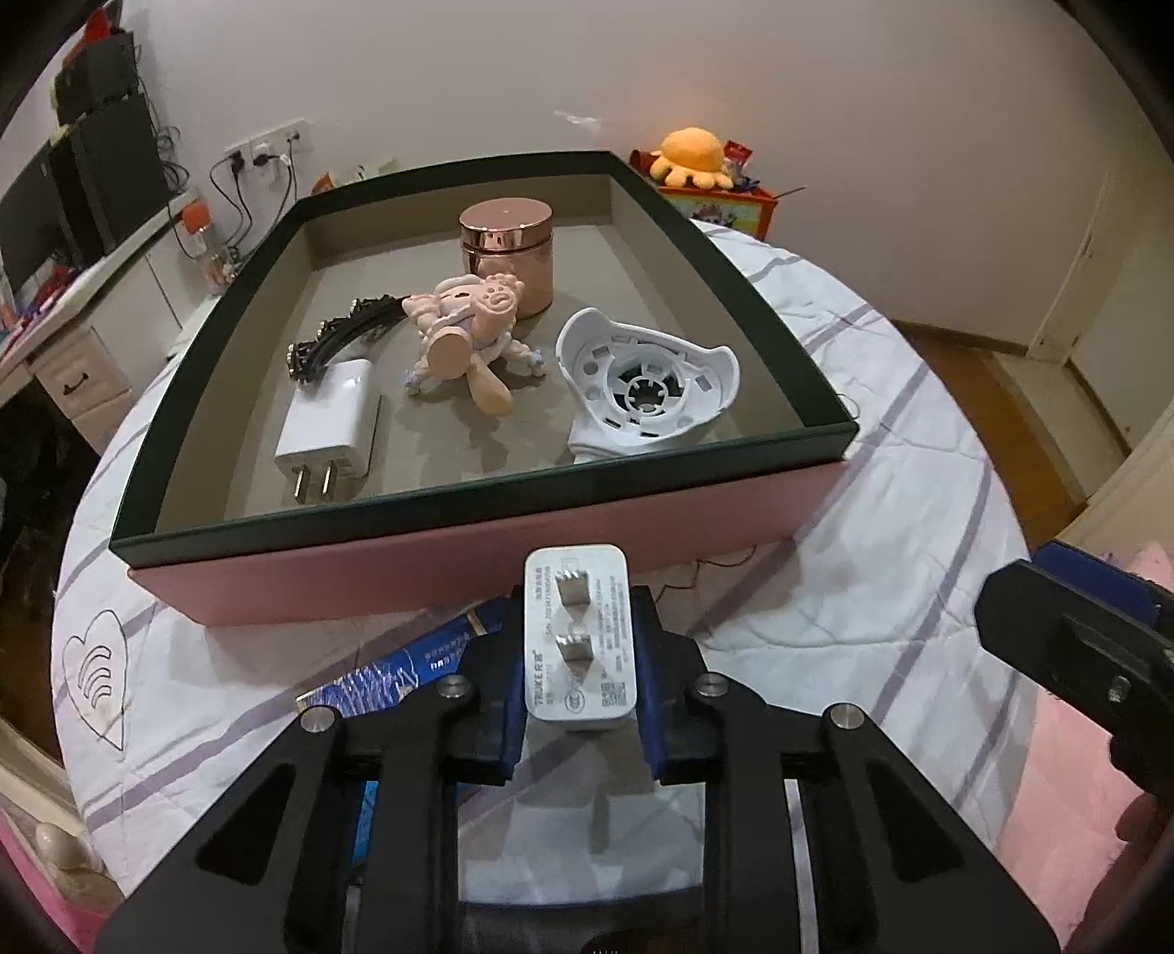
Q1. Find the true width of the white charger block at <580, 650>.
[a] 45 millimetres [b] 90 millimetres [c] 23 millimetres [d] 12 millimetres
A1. [c] 23 millimetres

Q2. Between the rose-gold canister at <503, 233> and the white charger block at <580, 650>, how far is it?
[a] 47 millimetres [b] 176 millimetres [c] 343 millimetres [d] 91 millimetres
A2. [b] 176 millimetres

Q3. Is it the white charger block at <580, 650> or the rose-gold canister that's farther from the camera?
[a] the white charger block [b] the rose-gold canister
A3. [b] the rose-gold canister

